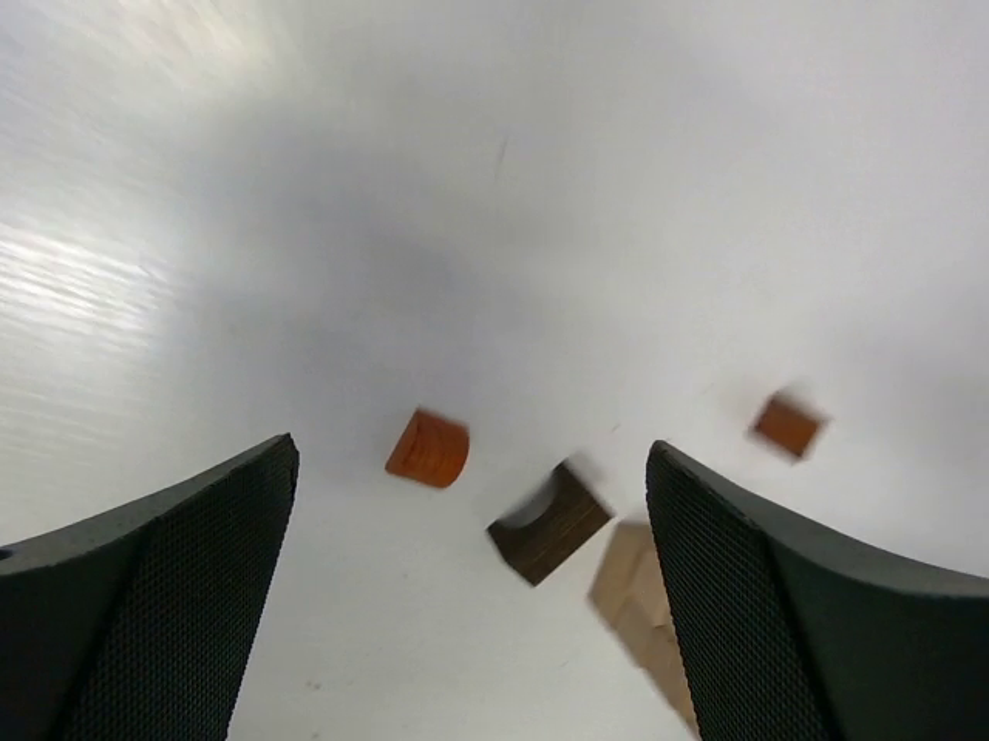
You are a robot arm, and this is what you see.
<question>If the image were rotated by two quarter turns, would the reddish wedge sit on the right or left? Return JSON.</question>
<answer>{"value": "left"}</answer>
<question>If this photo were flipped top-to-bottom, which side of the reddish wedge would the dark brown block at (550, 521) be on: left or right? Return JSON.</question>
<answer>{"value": "left"}</answer>
